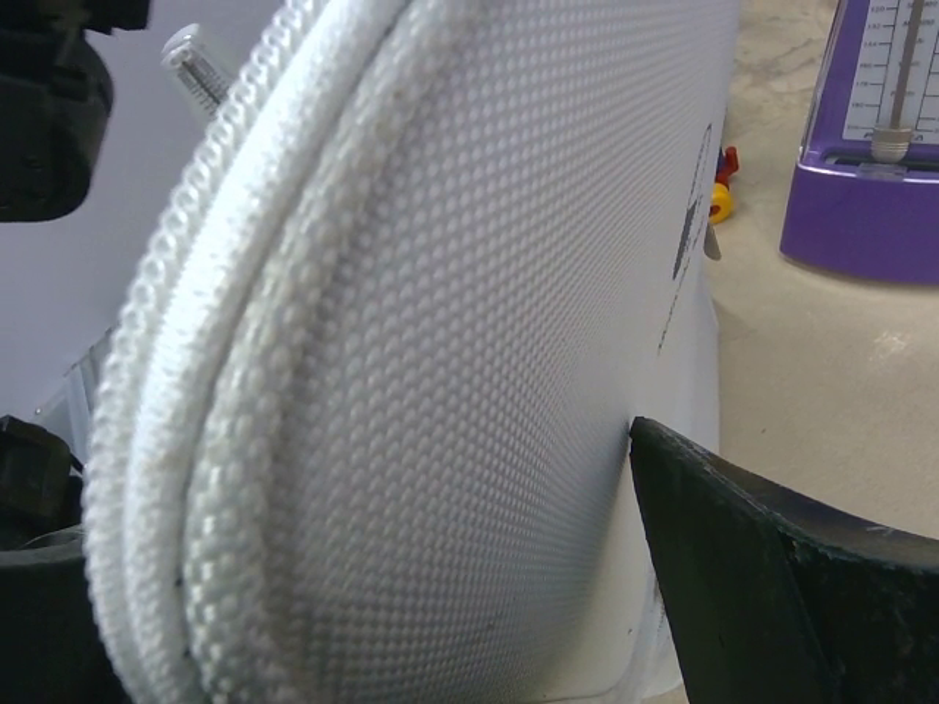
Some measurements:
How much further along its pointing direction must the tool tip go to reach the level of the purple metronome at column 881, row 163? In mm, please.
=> ~167mm
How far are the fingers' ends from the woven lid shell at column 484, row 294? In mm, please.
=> ~86mm
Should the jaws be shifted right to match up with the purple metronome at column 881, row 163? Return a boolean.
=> true
